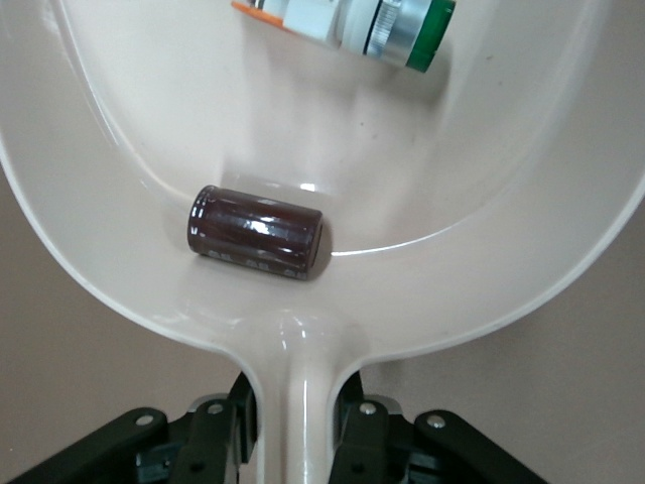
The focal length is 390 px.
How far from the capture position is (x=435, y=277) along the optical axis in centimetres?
16.1

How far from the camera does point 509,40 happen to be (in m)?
0.16

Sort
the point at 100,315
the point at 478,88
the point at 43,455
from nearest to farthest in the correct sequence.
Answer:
the point at 478,88, the point at 100,315, the point at 43,455

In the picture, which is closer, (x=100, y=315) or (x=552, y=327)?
(x=552, y=327)

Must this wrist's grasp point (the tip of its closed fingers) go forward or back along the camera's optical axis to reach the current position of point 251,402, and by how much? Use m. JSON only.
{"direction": "back", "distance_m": 0.033}

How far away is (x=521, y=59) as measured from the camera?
15.9 centimetres

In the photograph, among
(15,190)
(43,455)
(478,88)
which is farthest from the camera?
(43,455)

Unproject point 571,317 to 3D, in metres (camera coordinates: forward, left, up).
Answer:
(0.219, -0.139, -0.040)

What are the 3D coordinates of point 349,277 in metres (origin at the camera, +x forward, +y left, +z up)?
(0.176, -0.011, -0.014)

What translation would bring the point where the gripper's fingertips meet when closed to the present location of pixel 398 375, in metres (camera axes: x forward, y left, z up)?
(0.080, -0.056, -0.019)

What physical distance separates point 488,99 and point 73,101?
17.5 cm

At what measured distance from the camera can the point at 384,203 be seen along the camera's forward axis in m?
0.18

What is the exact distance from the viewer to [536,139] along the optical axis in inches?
6.32

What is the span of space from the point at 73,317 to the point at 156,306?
198 millimetres

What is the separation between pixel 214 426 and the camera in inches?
4.25

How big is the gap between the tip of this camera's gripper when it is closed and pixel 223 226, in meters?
0.08

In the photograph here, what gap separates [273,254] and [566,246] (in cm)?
11.1

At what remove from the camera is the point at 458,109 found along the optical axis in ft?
0.56

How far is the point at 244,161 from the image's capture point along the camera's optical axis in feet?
0.61

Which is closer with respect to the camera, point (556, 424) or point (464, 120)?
point (464, 120)

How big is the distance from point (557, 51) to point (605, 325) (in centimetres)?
15.1

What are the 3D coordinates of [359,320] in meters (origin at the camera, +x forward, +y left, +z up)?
(0.155, -0.013, -0.029)

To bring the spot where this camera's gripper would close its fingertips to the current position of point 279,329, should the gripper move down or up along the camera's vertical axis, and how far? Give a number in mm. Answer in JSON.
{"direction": "up", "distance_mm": 30}

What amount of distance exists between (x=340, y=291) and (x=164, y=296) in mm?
71

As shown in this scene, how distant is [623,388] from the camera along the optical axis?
0.22m

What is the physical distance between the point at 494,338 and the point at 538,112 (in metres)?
0.13
